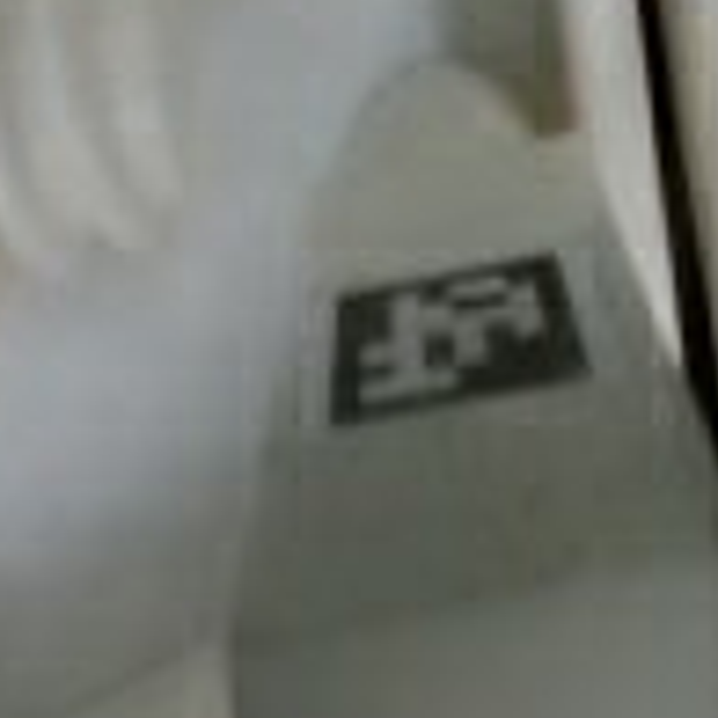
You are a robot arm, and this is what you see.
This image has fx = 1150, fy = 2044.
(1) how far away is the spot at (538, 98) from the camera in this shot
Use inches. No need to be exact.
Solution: Roughly 6in from the viewpoint.
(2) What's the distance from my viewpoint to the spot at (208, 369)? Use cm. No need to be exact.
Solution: It's roughly 16cm from the lens.
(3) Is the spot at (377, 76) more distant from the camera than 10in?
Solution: Nope
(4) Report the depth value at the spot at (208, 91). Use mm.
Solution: The spot at (208, 91) sits about 156mm away.
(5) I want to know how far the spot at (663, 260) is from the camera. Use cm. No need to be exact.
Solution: Estimated at 13cm.
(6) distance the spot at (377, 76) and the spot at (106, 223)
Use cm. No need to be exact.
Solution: Roughly 4cm.
